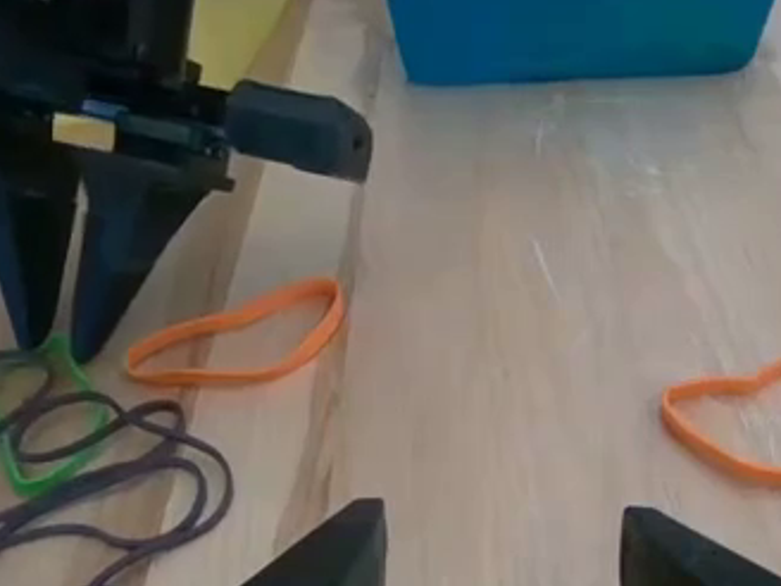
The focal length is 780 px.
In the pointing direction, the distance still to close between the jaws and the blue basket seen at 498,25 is 29.2 cm.
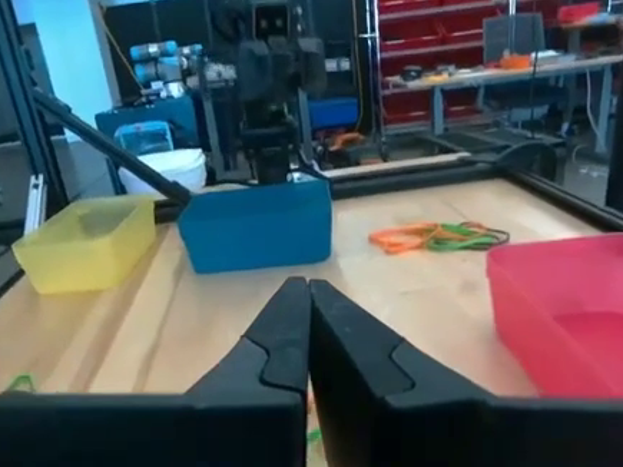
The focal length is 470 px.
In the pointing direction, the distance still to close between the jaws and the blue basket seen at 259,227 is 39.6 cm.
